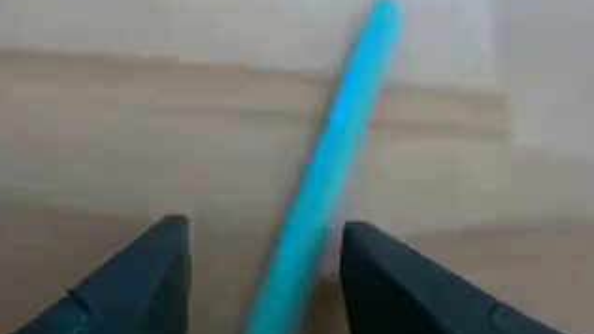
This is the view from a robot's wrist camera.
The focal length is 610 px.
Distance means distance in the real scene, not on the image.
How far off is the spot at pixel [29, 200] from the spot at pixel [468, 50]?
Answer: I'd say 8.7 centimeters.
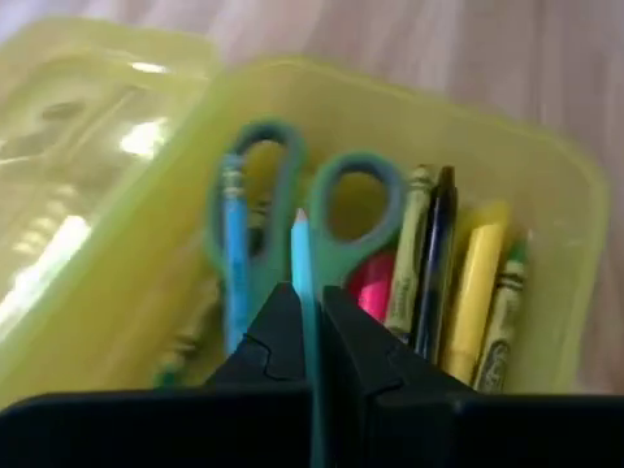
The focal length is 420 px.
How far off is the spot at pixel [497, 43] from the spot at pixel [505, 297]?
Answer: I'd say 15.9 centimeters.
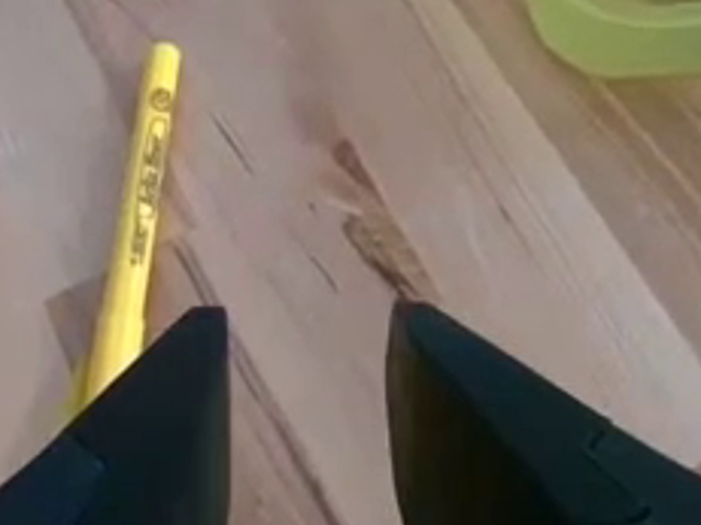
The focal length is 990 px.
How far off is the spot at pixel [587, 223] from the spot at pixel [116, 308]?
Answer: I'd say 11.5 centimeters.
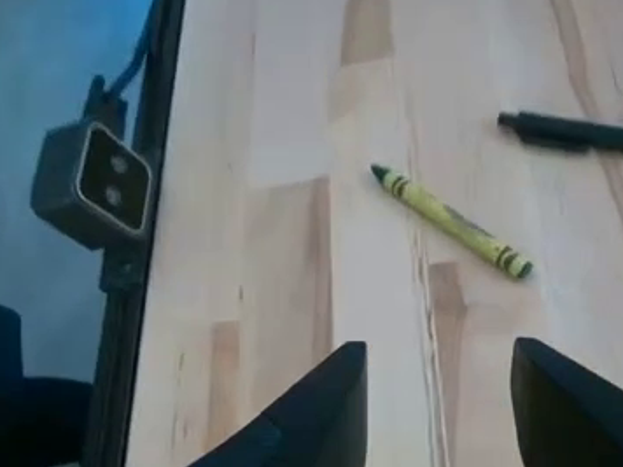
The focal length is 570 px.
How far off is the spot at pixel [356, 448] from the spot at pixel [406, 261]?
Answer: I'd say 16.6 centimeters.
